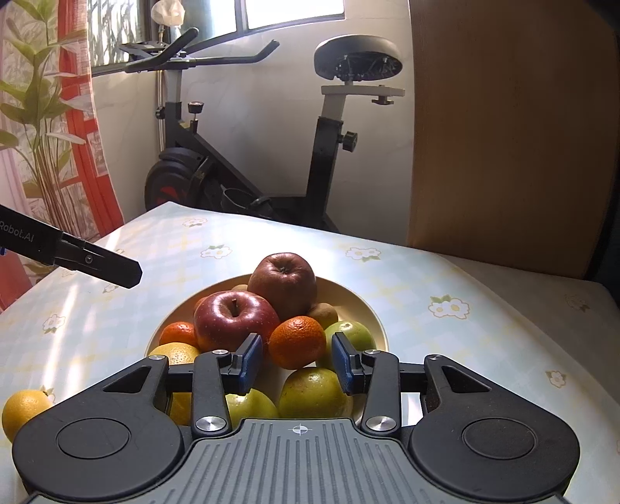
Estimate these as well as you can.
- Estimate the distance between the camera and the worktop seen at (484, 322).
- 0.230 m.
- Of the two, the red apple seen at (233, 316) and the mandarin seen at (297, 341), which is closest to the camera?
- The mandarin.
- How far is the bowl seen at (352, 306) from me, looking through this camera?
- 0.249 m.
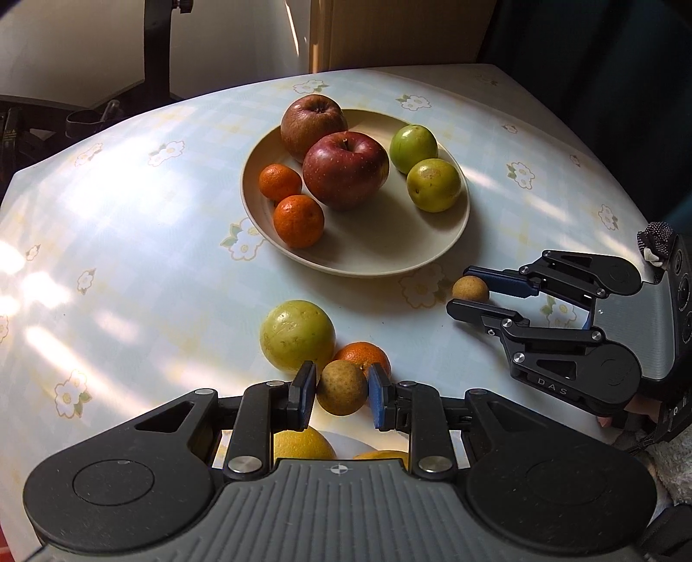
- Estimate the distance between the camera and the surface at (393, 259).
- 0.230 m.
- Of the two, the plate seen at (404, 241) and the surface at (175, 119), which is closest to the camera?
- The plate seen at (404, 241).
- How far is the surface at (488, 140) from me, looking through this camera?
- 0.311 m.
